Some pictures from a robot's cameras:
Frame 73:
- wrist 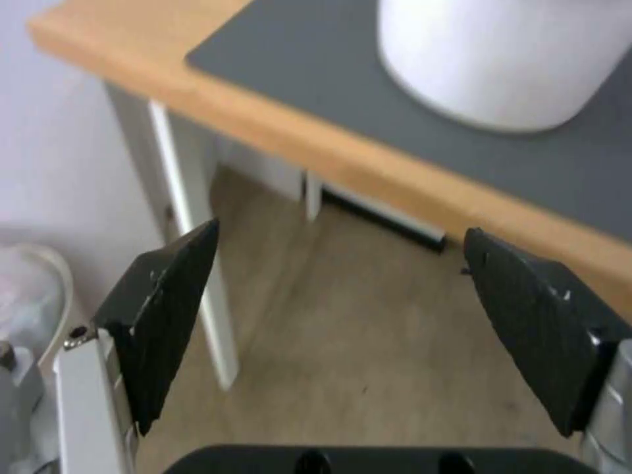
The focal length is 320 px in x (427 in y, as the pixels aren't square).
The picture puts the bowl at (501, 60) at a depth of 20.3 centimeters.
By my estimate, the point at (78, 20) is 30.4 centimeters from the camera.
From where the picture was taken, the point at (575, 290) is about 8.3 centimeters away.
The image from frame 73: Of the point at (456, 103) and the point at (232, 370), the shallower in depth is the point at (456, 103).
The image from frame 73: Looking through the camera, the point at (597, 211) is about 19.6 centimeters away.
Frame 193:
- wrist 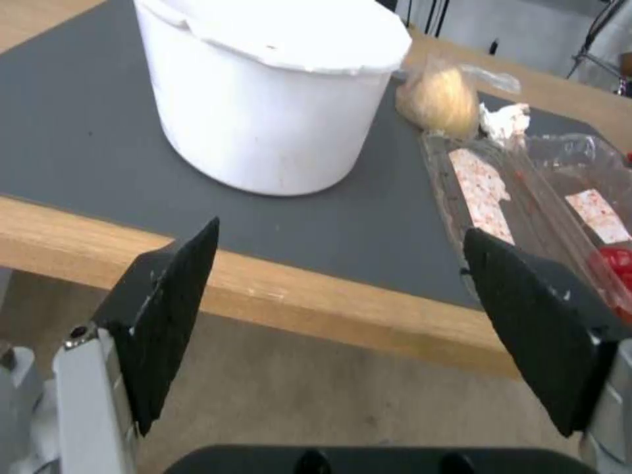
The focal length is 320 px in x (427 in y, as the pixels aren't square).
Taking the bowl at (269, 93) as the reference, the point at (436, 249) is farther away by 7.8 centimeters.
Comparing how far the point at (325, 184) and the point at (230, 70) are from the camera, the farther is the point at (325, 184).
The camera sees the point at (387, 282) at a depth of 22.3 centimeters.
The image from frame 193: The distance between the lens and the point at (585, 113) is 60.1 centimeters.
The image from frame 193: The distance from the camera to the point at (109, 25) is 34.0 centimeters.
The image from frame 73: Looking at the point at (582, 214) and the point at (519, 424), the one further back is the point at (519, 424).
